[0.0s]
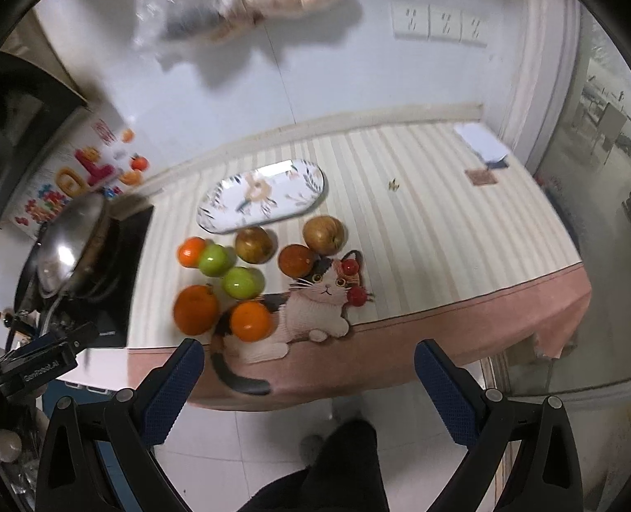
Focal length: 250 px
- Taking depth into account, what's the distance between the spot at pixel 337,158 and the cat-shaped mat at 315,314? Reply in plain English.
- The spot at pixel 337,158 and the cat-shaped mat at 315,314 are 35.9 cm apart.
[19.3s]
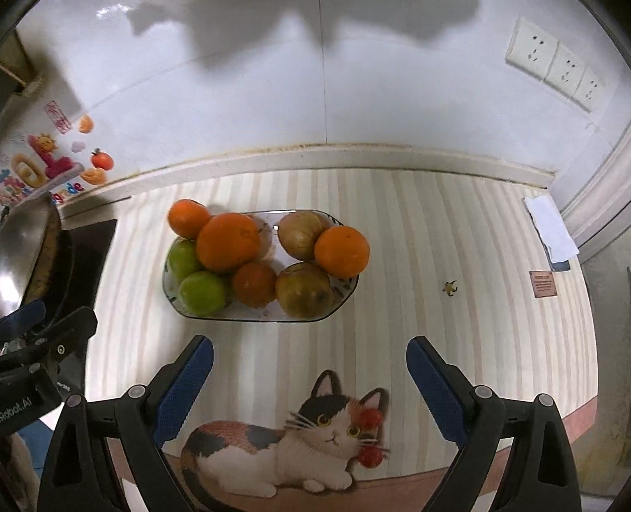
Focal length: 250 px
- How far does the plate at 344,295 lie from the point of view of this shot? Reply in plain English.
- The plate at 344,295 appears at a camera distance of 29.8 cm.
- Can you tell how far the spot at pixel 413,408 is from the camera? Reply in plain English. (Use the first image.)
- The estimated depth of the spot at pixel 413,408 from the camera is 89.0 cm.
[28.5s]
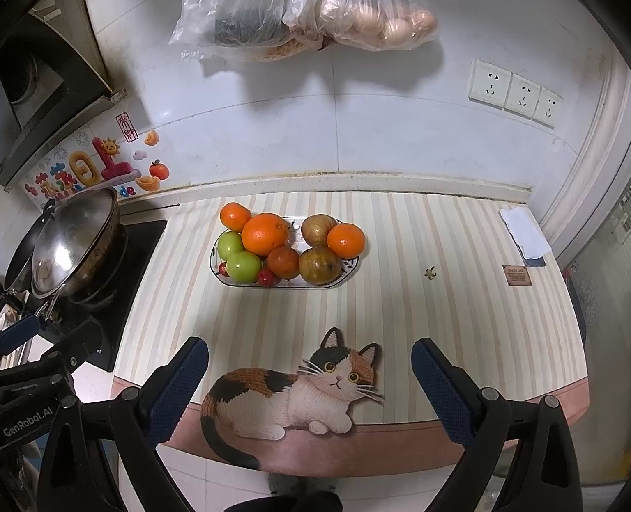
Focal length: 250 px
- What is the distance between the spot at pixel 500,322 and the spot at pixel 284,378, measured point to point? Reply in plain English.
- A straight line from the spot at pixel 500,322 to the spot at pixel 284,378 would be 38.8 cm long.
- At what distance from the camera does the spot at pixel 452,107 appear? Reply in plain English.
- The camera depth at the spot at pixel 452,107 is 38.6 cm.
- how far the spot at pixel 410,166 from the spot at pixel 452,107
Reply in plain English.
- The straight-line distance between the spot at pixel 410,166 and the spot at pixel 452,107 is 17.5 cm.
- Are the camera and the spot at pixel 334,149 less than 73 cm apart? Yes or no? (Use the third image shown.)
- Yes.
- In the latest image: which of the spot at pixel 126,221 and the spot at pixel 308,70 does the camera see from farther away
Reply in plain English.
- Of the spot at pixel 126,221 and the spot at pixel 308,70, the one farther from the camera is the spot at pixel 126,221.
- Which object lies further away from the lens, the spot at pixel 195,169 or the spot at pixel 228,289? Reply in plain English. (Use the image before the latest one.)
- Depth comparison of the spot at pixel 195,169 and the spot at pixel 228,289: the farther is the spot at pixel 195,169.
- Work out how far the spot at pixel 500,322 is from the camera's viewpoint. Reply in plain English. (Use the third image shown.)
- The spot at pixel 500,322 is at a depth of 35.9 cm.
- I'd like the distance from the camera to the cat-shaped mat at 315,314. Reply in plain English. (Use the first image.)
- The depth of the cat-shaped mat at 315,314 is 38.3 cm.
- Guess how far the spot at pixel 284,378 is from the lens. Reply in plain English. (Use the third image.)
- The spot at pixel 284,378 lies at roughly 34.7 cm from the camera.
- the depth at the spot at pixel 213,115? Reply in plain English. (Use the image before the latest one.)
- The spot at pixel 213,115 lies at roughly 32.7 cm from the camera.
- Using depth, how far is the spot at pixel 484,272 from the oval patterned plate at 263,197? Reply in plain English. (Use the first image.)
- Measured point to point, the spot at pixel 484,272 and the oval patterned plate at 263,197 are 45.0 cm apart.
